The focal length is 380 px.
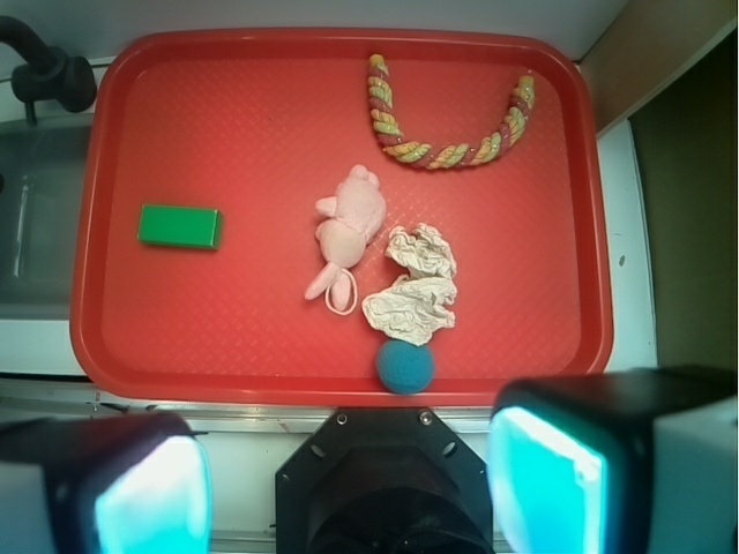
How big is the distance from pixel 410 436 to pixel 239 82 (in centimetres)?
30.5

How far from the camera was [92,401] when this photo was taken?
28.2cm

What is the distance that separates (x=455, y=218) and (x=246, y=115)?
186 mm

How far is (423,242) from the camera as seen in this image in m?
0.27

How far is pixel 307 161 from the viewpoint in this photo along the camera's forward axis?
0.981 feet

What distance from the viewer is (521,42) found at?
30.0cm

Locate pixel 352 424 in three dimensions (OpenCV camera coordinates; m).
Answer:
(0.001, 0.099, 0.265)

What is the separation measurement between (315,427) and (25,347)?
0.24m

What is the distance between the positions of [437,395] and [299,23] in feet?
1.01

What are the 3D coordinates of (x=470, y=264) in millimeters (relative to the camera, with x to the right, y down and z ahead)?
(92, -14, 292)

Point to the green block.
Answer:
(180, 226)

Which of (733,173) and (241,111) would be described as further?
(241,111)

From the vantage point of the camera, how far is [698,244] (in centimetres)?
25.5

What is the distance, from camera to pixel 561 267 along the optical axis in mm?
293

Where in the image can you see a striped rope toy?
[450,150]

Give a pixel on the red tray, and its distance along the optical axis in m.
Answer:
(232,81), 0.305 m

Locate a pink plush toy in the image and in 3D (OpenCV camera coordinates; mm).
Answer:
[344, 238], at (-4, -31, 265)

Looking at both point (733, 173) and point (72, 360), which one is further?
point (72, 360)

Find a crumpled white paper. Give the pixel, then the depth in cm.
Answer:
(415, 289), 26.3 cm

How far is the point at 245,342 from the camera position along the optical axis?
0.29 meters

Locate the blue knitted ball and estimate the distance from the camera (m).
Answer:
(404, 367), 0.263 m

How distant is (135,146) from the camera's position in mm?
301
